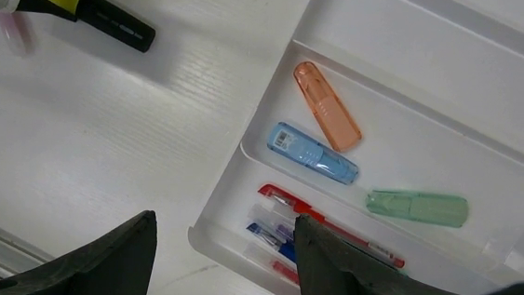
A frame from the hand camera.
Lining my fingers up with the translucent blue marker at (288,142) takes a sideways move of 5.0 cm to the right.
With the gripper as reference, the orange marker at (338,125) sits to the right.
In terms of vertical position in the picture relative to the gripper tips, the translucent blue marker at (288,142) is further up.
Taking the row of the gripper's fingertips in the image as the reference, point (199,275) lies below it.
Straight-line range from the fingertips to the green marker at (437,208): 24.4 cm.
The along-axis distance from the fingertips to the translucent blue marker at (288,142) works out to 14.7 cm.
